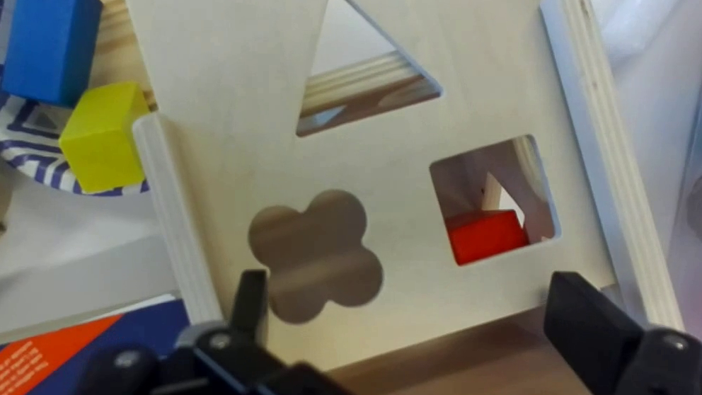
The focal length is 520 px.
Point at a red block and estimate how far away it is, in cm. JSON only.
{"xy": [487, 233], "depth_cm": 16.8}
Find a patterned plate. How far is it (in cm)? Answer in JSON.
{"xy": [18, 124], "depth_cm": 25.6}
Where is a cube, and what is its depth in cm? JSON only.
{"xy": [96, 136], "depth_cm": 21.6}
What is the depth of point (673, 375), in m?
0.099
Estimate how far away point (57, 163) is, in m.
0.253
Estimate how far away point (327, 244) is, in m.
0.162
